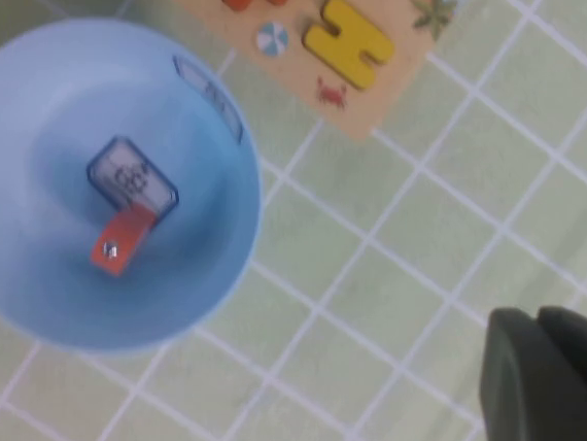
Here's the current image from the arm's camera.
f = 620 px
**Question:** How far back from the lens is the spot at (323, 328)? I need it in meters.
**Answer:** I'd say 0.294 m.

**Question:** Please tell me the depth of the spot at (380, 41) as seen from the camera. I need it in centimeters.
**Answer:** Roughly 27.4 cm.

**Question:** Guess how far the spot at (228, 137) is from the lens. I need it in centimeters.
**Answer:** That's 26.7 cm.

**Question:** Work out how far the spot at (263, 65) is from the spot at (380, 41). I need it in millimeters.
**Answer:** Somewhere around 52 mm.

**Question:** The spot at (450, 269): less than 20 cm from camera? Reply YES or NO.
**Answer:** NO

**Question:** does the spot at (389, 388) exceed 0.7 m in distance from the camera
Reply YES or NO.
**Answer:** NO

